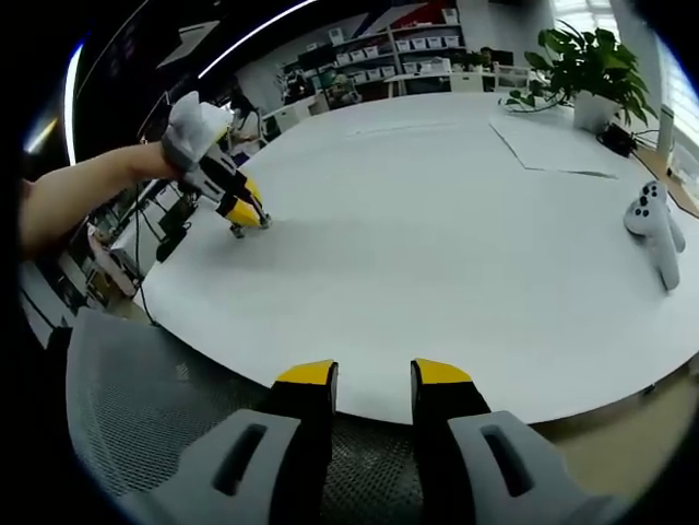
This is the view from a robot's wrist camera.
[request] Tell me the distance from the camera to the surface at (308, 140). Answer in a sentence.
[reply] The surface at (308, 140) lies at roughly 64.3 centimeters from the camera.
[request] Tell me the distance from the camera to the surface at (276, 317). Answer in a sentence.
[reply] The surface at (276, 317) lies at roughly 20.8 centimeters from the camera.
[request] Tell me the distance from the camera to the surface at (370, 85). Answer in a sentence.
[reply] The surface at (370, 85) lies at roughly 415.2 centimeters from the camera.
